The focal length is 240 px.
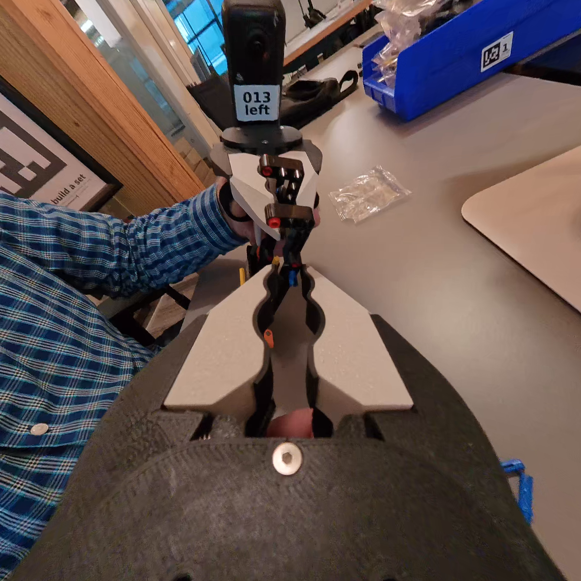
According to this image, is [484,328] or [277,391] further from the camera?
[277,391]

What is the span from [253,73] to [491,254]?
9.87 inches

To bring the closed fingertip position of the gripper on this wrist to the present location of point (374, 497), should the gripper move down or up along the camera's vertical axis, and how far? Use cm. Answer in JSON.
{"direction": "down", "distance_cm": 5.3}

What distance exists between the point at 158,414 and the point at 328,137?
0.67 metres

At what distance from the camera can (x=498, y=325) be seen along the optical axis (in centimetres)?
17.7

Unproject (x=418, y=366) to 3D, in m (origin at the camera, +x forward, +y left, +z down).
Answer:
(0.074, -0.039, 0.023)

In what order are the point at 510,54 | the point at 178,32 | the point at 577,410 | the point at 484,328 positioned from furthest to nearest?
the point at 178,32
the point at 510,54
the point at 484,328
the point at 577,410

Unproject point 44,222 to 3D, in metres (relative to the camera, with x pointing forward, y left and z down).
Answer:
(0.322, 0.325, -0.089)

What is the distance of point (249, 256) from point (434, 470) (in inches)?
6.95

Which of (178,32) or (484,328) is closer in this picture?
(484,328)

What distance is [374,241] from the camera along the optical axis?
0.29 m

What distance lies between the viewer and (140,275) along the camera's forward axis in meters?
0.40

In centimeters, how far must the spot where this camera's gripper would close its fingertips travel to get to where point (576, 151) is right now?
30.3

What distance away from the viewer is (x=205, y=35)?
4.79 metres

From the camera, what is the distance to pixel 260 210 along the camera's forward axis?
0.495 ft

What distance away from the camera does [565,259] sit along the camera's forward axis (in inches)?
7.07

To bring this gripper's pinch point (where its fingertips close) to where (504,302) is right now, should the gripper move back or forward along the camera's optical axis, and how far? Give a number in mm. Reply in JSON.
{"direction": "forward", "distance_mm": 32}

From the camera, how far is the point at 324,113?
0.73 metres

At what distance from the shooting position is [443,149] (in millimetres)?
339

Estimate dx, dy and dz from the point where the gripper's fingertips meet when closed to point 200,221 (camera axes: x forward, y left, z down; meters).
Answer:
(0.182, 0.124, -0.079)

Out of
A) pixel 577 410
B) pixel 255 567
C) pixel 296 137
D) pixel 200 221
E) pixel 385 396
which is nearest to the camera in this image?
pixel 255 567

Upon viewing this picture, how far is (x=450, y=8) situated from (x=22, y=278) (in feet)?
2.22

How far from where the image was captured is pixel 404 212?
297 mm

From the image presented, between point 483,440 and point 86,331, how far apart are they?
0.40 meters

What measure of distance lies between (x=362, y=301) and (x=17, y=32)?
808mm

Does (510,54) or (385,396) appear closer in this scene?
(385,396)

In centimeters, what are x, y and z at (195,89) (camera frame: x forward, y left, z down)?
(91.4, 35.6, -75.5)
